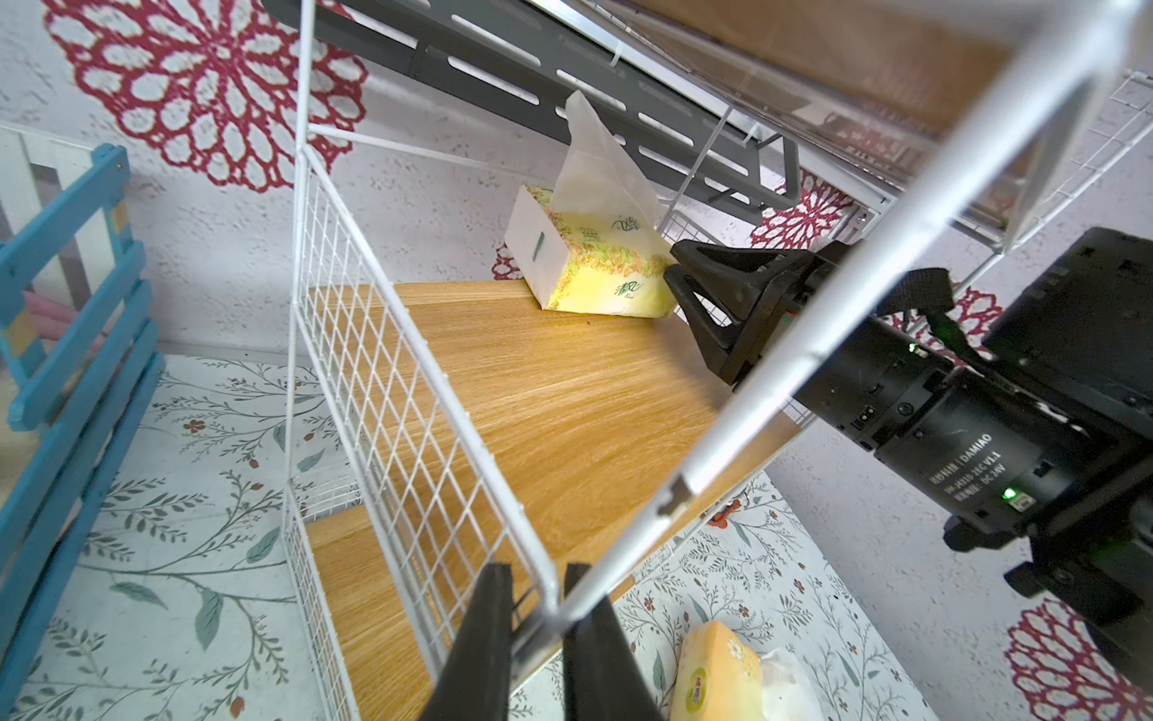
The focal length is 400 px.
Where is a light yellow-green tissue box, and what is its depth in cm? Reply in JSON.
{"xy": [590, 261], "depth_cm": 24.3}
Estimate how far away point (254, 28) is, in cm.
30.9
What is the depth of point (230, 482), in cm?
35.6
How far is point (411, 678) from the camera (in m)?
0.304
